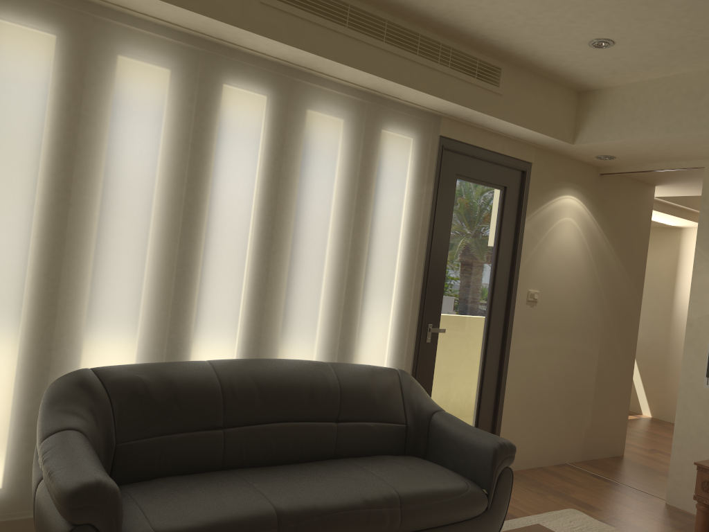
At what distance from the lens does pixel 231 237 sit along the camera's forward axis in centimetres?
342

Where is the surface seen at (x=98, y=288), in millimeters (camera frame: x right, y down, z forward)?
(-1265, 111, 3036)

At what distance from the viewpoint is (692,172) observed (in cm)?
512

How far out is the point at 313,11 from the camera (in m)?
3.55

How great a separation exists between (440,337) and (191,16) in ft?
8.84

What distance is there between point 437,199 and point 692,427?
252cm

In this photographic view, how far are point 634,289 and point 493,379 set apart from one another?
198 centimetres

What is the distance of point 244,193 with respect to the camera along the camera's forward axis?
345 centimetres

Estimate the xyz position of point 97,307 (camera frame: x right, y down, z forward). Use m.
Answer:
(-1.27, 0.21, 3.04)

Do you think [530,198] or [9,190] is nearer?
[9,190]

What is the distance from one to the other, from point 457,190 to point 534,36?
3.88 ft

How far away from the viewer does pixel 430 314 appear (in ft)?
14.3

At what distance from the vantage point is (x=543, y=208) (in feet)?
16.3

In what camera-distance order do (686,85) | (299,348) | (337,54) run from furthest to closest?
(686,85) > (299,348) > (337,54)

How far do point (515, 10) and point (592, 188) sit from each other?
7.77 feet

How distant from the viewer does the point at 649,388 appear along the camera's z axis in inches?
319

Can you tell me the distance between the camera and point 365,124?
3.89 m

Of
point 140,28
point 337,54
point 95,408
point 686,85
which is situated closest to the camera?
point 95,408

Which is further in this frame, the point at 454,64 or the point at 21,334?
the point at 454,64

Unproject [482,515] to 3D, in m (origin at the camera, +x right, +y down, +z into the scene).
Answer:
(0.68, 1.32, 3.24)

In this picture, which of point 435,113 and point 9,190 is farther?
point 435,113

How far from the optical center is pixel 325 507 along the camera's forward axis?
8.72 feet

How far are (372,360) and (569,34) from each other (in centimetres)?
234
